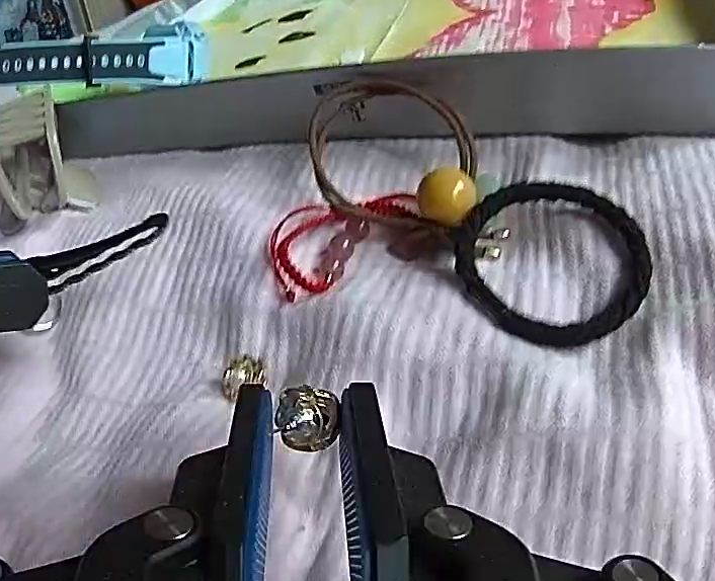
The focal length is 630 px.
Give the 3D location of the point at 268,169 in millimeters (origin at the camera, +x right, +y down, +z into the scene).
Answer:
(-33, -46, 232)

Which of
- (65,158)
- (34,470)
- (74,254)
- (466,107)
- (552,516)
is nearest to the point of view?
(552,516)

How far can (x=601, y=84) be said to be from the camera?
0.612 feet

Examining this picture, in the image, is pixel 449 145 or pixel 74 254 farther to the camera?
pixel 449 145

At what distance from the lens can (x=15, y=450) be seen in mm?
165

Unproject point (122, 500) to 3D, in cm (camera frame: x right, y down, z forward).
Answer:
(-5.8, 5.4, 14.3)

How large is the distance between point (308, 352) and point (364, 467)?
0.082 m

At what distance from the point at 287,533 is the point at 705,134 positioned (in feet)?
0.601

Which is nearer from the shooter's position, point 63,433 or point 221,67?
point 63,433

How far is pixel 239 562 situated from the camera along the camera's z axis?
2.86 inches

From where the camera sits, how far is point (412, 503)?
87mm

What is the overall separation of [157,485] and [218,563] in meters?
0.081

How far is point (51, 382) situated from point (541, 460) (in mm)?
154

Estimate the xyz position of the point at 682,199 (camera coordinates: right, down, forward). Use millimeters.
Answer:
(97, -25, 167)

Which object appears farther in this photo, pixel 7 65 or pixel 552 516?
pixel 7 65

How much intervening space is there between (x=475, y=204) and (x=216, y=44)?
0.897ft

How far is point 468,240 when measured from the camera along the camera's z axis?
6.89 inches

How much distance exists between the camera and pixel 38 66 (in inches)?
9.28

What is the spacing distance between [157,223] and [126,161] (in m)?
0.066

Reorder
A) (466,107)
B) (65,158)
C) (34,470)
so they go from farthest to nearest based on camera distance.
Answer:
1. (65,158)
2. (466,107)
3. (34,470)

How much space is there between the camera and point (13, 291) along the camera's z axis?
0.147 metres

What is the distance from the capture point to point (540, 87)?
194 millimetres

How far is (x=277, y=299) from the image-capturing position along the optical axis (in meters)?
0.187
